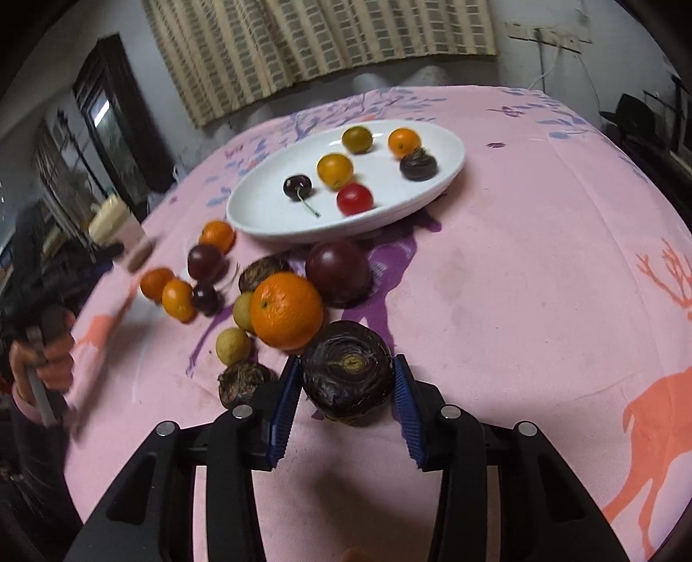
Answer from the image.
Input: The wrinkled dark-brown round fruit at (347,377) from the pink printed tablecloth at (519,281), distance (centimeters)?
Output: Best guess: 11.9 cm.
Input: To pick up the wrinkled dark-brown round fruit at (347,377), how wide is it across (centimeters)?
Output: About 4.1 cm across.
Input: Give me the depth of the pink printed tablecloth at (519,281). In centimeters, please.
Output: Somewhere near 14.0 cm.
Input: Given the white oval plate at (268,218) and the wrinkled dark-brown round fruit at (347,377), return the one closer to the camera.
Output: The wrinkled dark-brown round fruit is in front.
